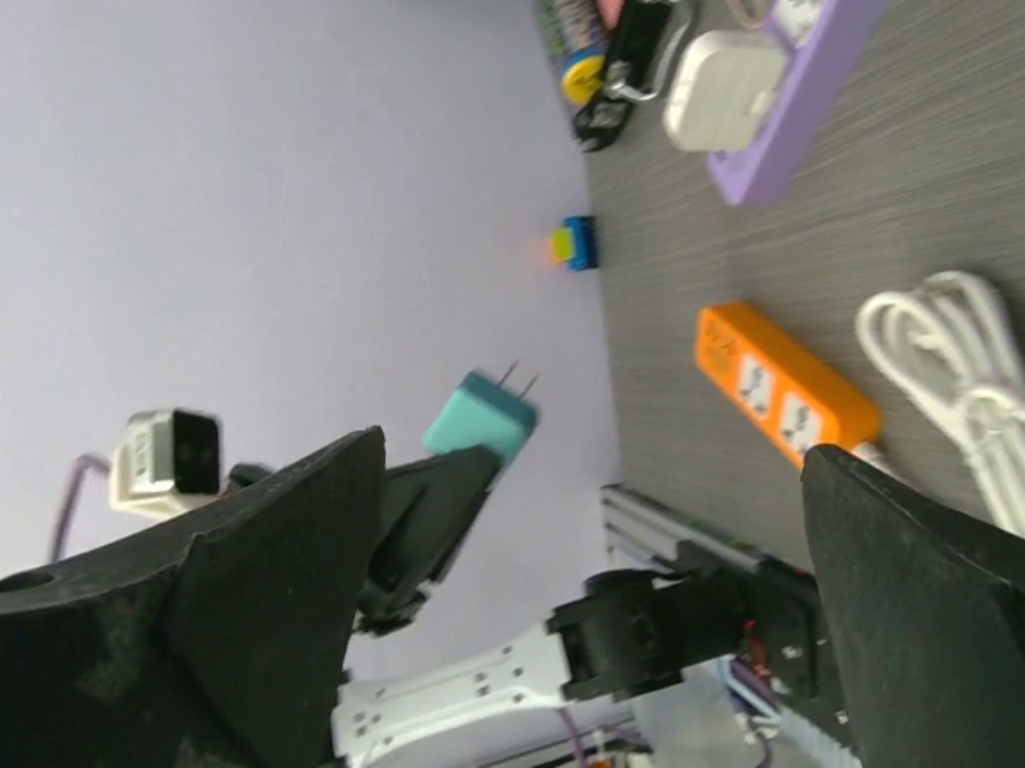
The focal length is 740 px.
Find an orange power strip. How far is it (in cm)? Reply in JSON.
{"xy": [811, 410], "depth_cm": 42.3}
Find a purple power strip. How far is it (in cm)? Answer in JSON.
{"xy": [755, 187], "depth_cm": 45.7}
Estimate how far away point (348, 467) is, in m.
0.131
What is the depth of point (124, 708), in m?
0.069
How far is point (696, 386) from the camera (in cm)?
62.3
